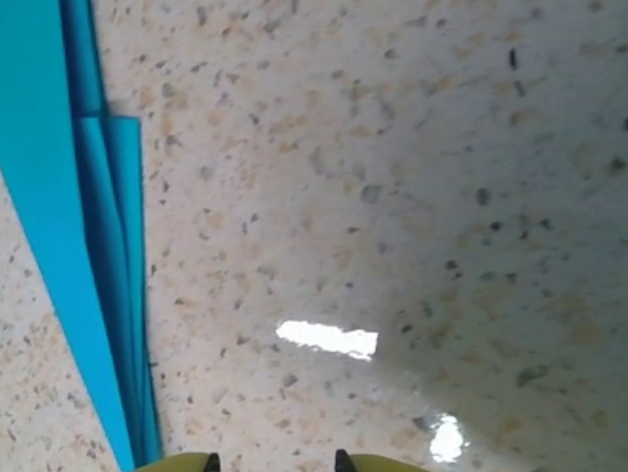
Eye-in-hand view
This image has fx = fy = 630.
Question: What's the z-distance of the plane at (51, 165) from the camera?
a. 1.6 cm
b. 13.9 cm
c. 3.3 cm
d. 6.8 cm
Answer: b.

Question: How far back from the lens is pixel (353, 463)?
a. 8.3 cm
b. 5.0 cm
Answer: a.

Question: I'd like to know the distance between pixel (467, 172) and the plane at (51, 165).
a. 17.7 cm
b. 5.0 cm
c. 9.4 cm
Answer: c.

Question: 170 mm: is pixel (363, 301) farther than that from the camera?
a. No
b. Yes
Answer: a.

